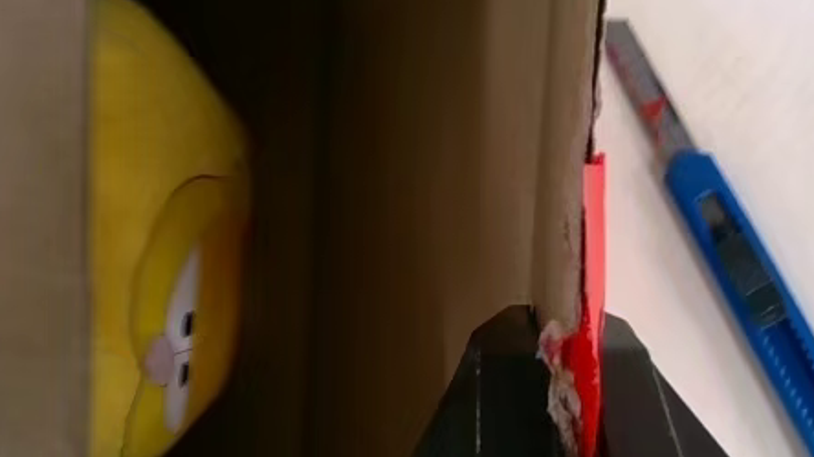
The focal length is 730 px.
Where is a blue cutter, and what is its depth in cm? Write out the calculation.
Location: (767, 331)
Opposite edges: (737, 320), (790, 291)
Size in pixels = sqrt((790 - 737)**2 + (320 - 291)**2) = 60 px
Actual size ~ 1.5 cm
Depth = focal length * actual size / size in pixels = 730 * 1.5 / 60 = 18.2 cm
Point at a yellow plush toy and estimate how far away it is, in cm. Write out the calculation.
Location: (153, 254)
Opposite edges: (163, 454), (172, 37)
Size in pixels = sqrt((172 - 163)**2 + (454 - 37)**2) = 417 px
Actual size ~ 6.3 cm
Depth = focal length * actual size / size in pixels = 730 * 6.3 / 417 = 11.0 cm
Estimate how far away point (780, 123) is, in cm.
19.6
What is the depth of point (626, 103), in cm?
19.6
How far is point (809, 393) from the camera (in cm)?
17.6
